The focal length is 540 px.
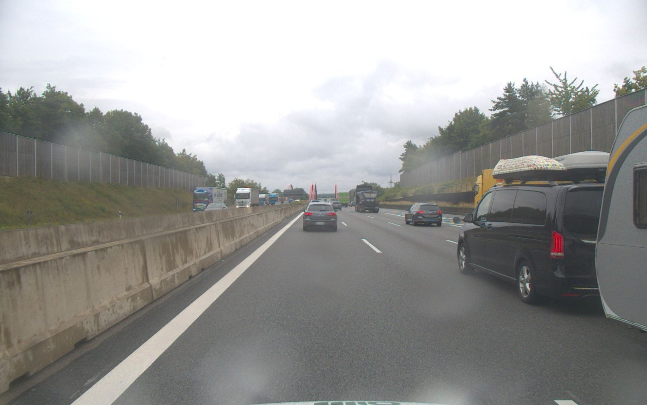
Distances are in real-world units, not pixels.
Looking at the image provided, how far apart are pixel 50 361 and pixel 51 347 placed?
0.43 feet

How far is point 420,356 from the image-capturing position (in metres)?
5.49

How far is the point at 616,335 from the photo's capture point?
20.7 ft

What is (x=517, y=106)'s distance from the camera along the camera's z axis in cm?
7469

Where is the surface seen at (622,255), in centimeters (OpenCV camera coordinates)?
(339, 62, 629)

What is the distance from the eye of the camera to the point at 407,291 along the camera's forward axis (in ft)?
31.1

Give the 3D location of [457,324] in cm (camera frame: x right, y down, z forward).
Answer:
(163, 151, 689)

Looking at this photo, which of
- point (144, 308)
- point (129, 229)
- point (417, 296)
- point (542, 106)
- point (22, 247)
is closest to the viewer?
point (144, 308)

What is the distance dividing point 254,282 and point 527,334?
17.0 ft

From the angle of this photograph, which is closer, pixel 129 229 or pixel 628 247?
pixel 628 247

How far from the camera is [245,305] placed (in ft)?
26.1

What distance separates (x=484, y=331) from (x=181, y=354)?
3.45m

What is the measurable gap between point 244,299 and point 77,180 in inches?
3033

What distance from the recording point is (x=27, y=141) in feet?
210

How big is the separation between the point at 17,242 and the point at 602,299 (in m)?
11.5

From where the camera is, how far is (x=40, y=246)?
42.4 ft

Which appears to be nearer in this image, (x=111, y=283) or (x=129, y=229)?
(x=111, y=283)

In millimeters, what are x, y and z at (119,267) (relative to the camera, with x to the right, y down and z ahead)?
(-2651, 828, 6885)

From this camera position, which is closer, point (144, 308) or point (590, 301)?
point (590, 301)

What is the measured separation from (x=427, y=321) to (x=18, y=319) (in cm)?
467

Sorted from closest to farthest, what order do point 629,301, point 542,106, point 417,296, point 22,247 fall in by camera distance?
point 629,301 < point 417,296 < point 22,247 < point 542,106

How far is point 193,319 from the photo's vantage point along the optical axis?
7029mm

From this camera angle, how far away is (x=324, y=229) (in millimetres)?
25227
